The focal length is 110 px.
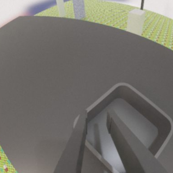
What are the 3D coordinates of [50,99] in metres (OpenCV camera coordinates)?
(-0.073, 0.027, 0.217)

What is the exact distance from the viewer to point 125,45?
0.988 ft

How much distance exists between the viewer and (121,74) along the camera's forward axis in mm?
238

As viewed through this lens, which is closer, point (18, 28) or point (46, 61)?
point (46, 61)

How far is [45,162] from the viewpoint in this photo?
0.479 feet

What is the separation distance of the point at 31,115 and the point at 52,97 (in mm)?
57

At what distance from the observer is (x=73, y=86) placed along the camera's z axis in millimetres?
231

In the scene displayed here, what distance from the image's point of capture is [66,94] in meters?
0.220

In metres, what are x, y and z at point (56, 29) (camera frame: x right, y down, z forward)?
(-0.125, -0.238, 0.414)

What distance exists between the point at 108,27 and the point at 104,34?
6.0cm

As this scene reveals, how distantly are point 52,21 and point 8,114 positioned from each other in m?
0.472

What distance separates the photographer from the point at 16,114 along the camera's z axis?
20.1cm

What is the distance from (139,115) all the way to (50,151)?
16.5cm

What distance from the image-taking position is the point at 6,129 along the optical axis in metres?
0.182

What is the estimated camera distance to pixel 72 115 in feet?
0.633

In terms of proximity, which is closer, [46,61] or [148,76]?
[148,76]

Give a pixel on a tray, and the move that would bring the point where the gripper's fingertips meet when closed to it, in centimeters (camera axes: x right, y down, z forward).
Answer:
(134, 117), offset (7.2, 2.2, 6.4)
